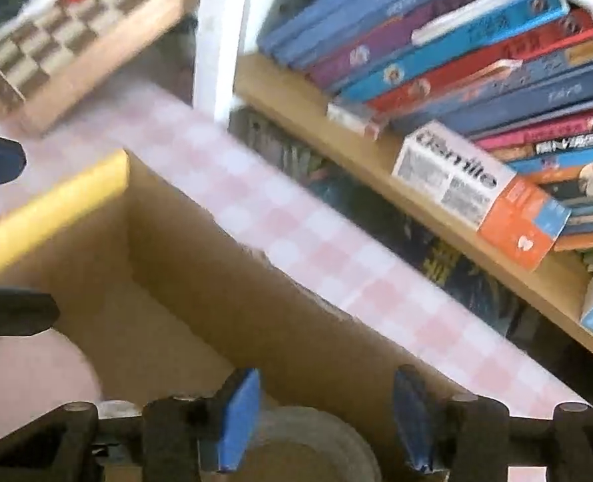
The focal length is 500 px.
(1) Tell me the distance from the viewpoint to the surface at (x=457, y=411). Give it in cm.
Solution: 9.1 cm.
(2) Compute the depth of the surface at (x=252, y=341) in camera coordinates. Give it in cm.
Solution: 27.0 cm.
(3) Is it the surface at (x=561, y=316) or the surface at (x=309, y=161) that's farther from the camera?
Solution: The surface at (x=309, y=161).
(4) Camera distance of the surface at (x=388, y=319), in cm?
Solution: 36.2 cm.
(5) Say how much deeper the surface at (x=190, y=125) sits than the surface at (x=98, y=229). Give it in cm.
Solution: 21.2 cm.
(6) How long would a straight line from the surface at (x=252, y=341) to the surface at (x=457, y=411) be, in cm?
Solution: 18.8 cm.
